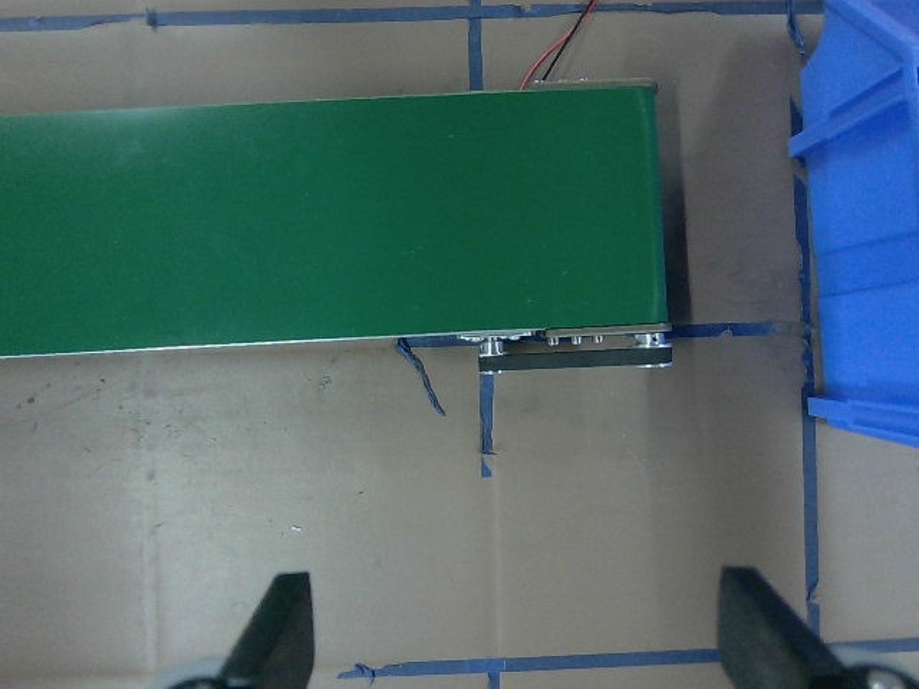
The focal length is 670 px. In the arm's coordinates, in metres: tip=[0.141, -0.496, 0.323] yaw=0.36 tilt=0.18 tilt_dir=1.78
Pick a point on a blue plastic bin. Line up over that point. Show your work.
Blue plastic bin: at (856, 142)
Going straight down, the gripper lands at: (469, 454)
Gap right in the image ~ 0.247 m
Gap up in the image ~ 0.199 m
Image right, in the arm's axes = (cos(yaw), sin(yaw)) = (cos(0.36), sin(0.36)) = (0.936, 0.352)
Image up, in the arm's axes = (-sin(yaw), cos(yaw)) = (-0.352, 0.936)
Move = gap right * image right + gap up * image up = 0.247 * (0.936, 0.352) + 0.199 * (-0.352, 0.936) = (0.161, 0.273) m
New position = tip + move = (0.141, -0.496) + (0.161, 0.273) = (0.302, -0.223) m
Distance to move = sqrt(0.161**2 + 0.273**2) = 0.317 m
Lined up already (within 0.02 m)? 0.317 >= 0.02, so no
